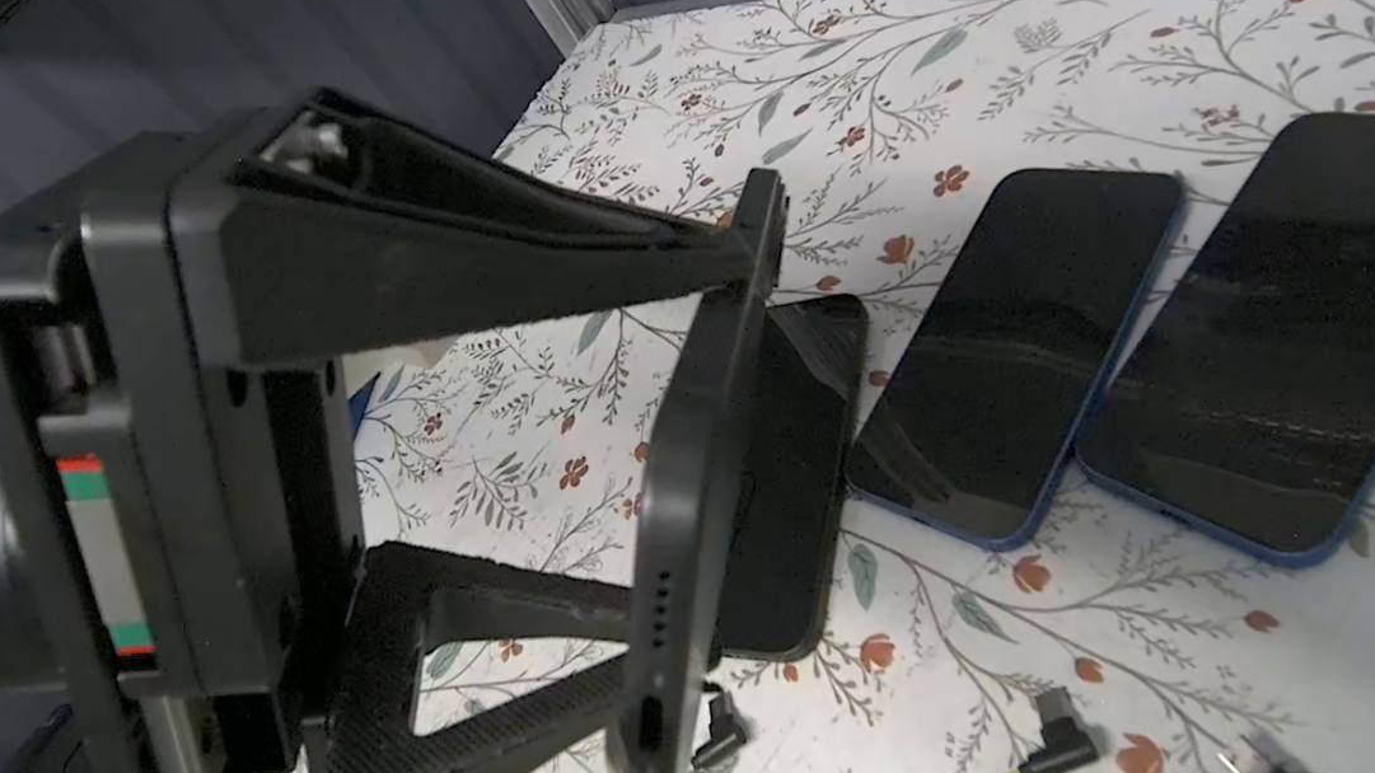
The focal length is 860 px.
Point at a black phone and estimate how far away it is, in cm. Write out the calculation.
Location: (813, 343)
Edges: (763, 657), (823, 298)
Apparent size = √((823 - 763)² + (657 - 298)²) = 364 px
Real size ≈ 14.6 cm
Distance = focal length × real size / apparent size = 860 × 14.6 / 364 = 34.5 cm
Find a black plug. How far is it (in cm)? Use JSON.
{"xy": [1067, 741], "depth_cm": 23.0}
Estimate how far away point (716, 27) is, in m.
0.59
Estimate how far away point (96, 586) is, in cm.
11.1
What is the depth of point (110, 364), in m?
0.11
